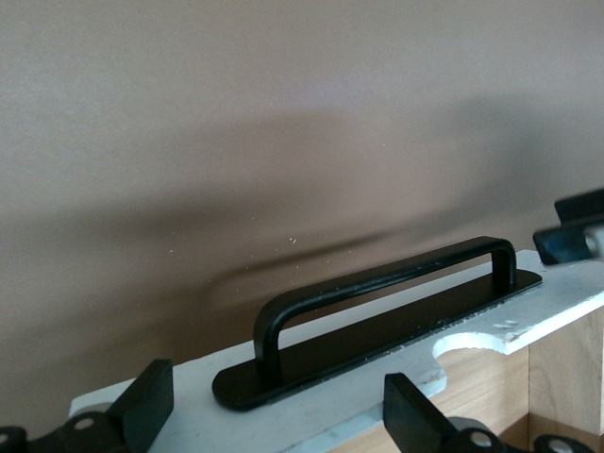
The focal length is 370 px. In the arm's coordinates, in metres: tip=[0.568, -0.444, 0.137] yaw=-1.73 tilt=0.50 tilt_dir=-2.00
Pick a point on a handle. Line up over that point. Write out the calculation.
Handle: at (281, 309)
Where the gripper would land: (281, 368)
Error right in the image ≈ 0.005 m
Error up in the image ≈ 0.025 m
Image right, in the arm's axes = (cos(yaw), sin(yaw)) = (cos(-1.73), sin(-1.73)) = (-0.159, -0.987)
Image up, in the arm's axes = (-sin(yaw), cos(yaw)) = (0.987, -0.159)
Move = error right × image right + error up × image up = 0.005 × (-0.159, -0.987) + 0.025 × (0.987, -0.159) = (0.024, -0.009) m
Target = tip + move = (0.568, -0.444) + (0.024, -0.009) = (0.592, -0.453) m
Length of the move = √(0.024² + (-0.009)²) = 0.026 m
Lined up before moving (within 0.02 m)? 0.026 ≥ 0.02, so no
